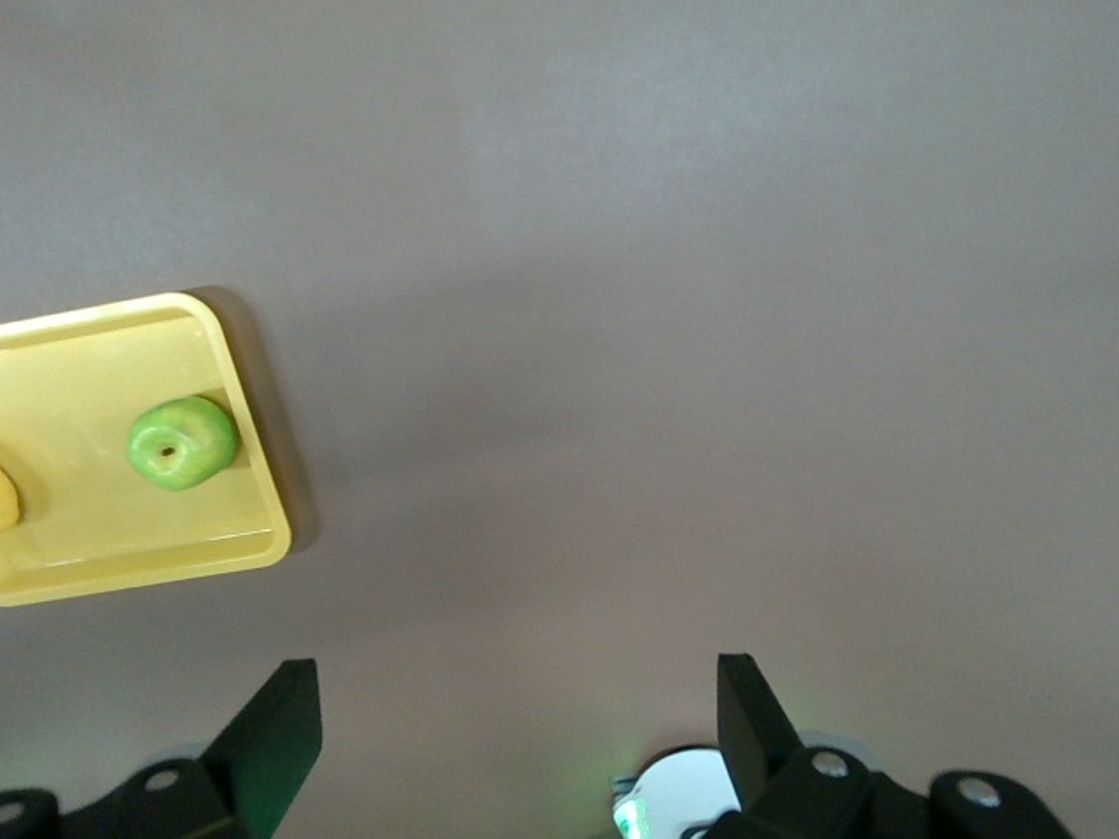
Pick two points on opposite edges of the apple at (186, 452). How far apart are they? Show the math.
True size ≈ 7.4 cm
Edges: (163, 404), (202, 483)
Apparent size = √((202 - 163)² + (483 - 404)²) = 88 px
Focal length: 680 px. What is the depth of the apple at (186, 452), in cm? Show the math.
Depth = focal length × true size / apparent size = 680 × 7.4 / 88 = 57.2 cm
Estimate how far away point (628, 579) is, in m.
0.677
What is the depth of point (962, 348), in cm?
59.3
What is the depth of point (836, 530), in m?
0.654
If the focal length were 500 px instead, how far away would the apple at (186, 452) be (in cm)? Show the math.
Depth = focal length × true size / apparent size = 500 × 7.4 / 88 = 42.0 cm
